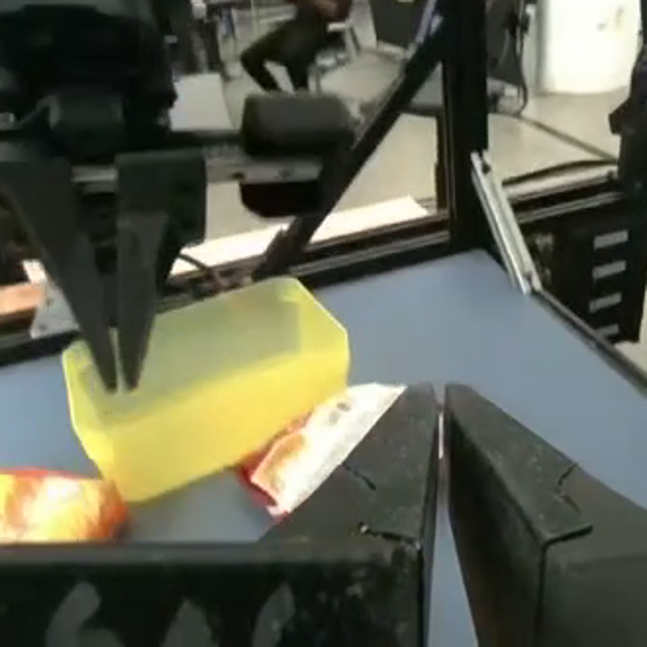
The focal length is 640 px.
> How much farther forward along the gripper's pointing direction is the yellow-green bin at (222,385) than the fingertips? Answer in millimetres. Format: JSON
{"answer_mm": 268}
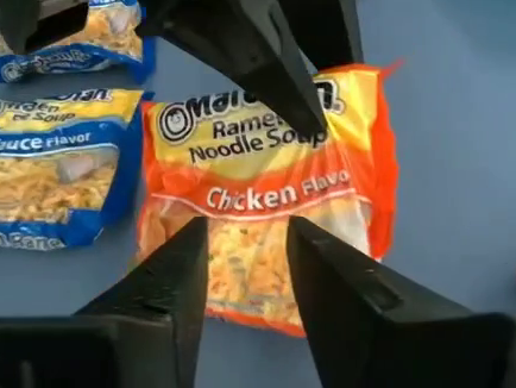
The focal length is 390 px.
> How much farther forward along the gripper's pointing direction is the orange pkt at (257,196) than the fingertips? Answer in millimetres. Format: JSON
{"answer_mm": 50}
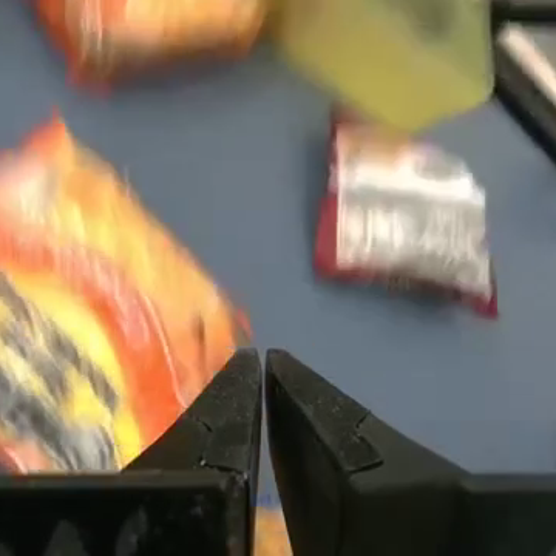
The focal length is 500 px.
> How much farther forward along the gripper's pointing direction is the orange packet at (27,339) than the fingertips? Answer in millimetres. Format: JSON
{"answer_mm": 51}
